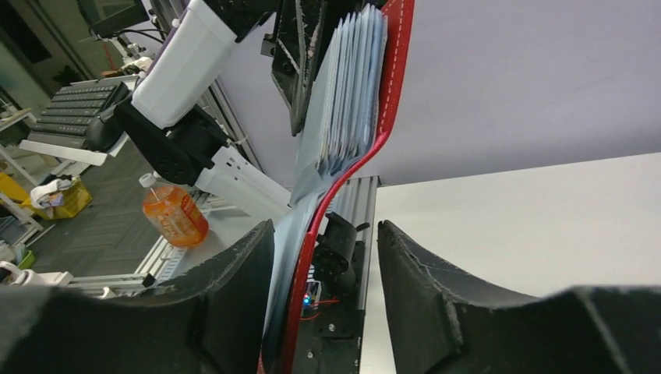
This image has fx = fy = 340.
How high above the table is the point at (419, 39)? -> Approximately 29.7 centimetres
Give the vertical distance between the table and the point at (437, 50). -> Approximately 27.1 centimetres
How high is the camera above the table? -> Approximately 49.7 centimetres
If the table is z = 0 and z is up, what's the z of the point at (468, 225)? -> Approximately 0.0 centimetres
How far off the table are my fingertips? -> Approximately 39.8 centimetres
